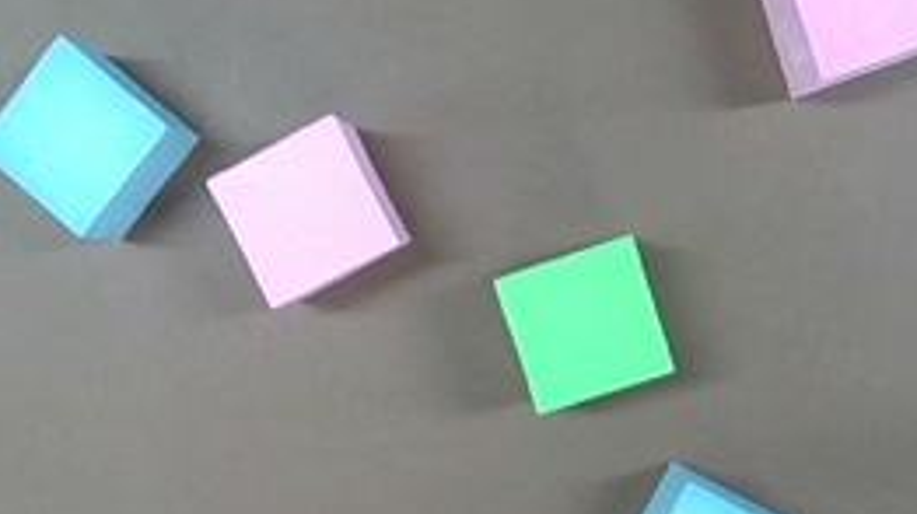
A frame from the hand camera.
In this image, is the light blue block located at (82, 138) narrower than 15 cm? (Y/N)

Y.

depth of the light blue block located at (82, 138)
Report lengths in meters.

0.565 m.

